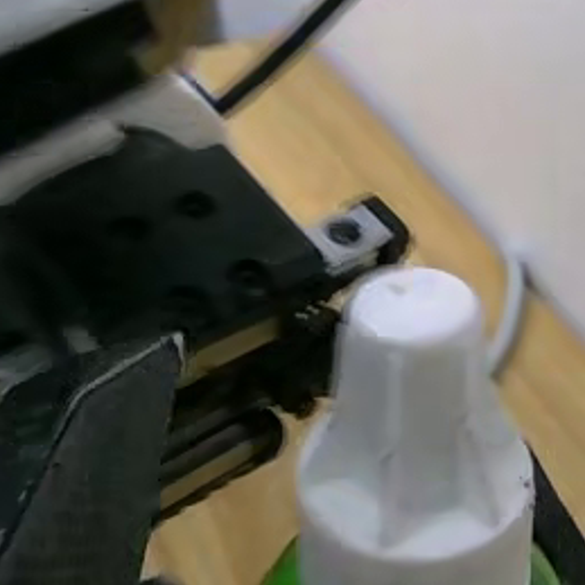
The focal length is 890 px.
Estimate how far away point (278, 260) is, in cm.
13.1
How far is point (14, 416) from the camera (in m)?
0.075
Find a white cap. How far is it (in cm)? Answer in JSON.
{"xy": [416, 473], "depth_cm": 11.1}
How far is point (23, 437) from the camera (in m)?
0.072
